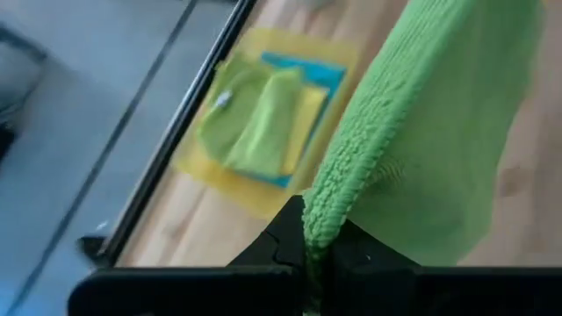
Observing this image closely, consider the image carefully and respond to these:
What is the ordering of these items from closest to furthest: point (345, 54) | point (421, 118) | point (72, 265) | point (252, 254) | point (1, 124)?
1. point (252, 254)
2. point (421, 118)
3. point (345, 54)
4. point (72, 265)
5. point (1, 124)

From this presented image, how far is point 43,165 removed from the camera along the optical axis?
6.525ft

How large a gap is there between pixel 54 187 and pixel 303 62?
2.146 m

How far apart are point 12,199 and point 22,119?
0.687 metres

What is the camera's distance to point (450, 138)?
117mm

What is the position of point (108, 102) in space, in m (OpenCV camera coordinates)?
(-1.246, -0.417, 2.011)

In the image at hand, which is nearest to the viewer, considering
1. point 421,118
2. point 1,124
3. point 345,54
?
point 421,118

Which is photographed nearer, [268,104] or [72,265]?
[268,104]

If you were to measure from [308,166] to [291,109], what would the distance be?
8.3 cm

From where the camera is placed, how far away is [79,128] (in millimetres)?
2009

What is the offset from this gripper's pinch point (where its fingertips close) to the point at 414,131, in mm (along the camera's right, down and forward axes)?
(41, -31, 1)

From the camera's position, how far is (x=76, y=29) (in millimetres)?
2468

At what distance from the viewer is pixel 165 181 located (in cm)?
49.2

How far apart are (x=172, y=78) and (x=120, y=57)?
0.618 m

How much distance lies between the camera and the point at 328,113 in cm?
41.3

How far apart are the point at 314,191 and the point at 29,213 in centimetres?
248.9

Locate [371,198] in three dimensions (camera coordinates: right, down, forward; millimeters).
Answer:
(36, 16, 116)

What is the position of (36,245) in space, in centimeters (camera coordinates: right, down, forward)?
(-155.0, 53.2, 176.6)

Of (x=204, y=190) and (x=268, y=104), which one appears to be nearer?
(x=268, y=104)

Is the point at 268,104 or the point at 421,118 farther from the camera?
the point at 268,104

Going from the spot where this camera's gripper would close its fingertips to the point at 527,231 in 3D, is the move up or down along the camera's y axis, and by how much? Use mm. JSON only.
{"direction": "down", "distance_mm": 60}

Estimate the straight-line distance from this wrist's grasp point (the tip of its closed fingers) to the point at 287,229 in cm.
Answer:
3.5

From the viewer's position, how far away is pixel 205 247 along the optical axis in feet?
1.410

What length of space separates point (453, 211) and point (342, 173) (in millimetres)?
78

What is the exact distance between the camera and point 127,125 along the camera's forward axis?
186.9 cm

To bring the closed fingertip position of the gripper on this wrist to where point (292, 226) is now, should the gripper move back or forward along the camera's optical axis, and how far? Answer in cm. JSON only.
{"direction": "back", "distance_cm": 3.1}

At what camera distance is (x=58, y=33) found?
8.074 feet
